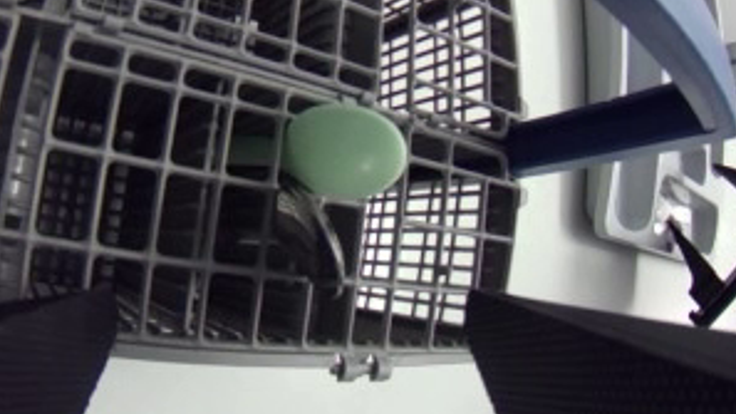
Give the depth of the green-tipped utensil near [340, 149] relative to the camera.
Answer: Roughly 13.3 centimetres.
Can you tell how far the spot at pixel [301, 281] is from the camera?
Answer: It's roughly 14.7 centimetres from the lens.
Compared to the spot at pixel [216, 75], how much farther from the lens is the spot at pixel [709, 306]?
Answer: 28.8 centimetres behind.
